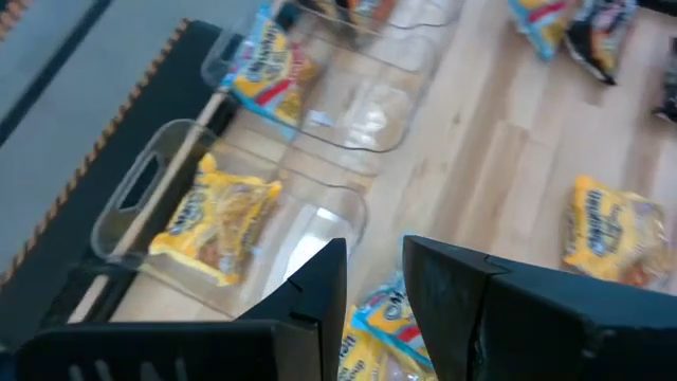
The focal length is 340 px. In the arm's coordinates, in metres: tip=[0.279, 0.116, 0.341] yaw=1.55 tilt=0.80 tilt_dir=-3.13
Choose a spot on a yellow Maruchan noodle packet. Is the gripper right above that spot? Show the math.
Yellow Maruchan noodle packet: at (617, 245)
Spot straight below the gripper: (359, 327)
Error right in the image ≈ 0.304 m
Error up in the image ≈ 0.088 m
Image right, in the arm's axes = (cos(yaw), sin(yaw)) = (cos(1.55), sin(1.55)) = (0.021, 1.000)
Image up, in the arm's axes = (-sin(yaw), cos(yaw)) = (-1.000, 0.021)
Move = error right × image right + error up × image up = 0.304 × (0.021, 1.000) + 0.088 × (-1.000, 0.021) = (-0.082, 0.306) m
Target = tip + move = (0.279, 0.116) + (-0.082, 0.306) = (0.197, 0.422) m
Distance to move = √((-0.082)² + 0.306²) = 0.317 m
Lined up (within 0.02 m)? 0.317 ≥ 0.02, so no
